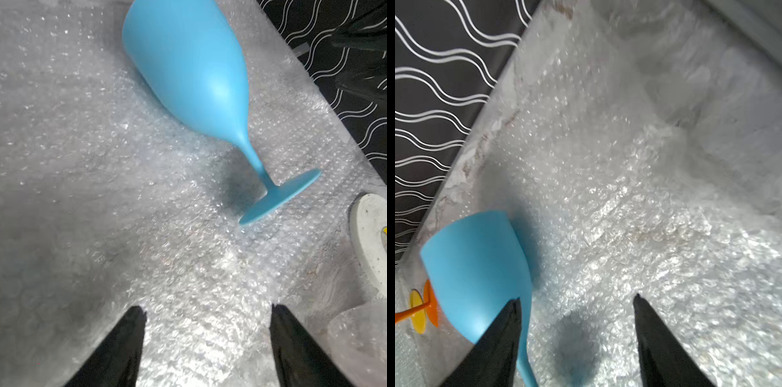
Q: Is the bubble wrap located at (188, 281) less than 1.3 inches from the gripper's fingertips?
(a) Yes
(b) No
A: (b)
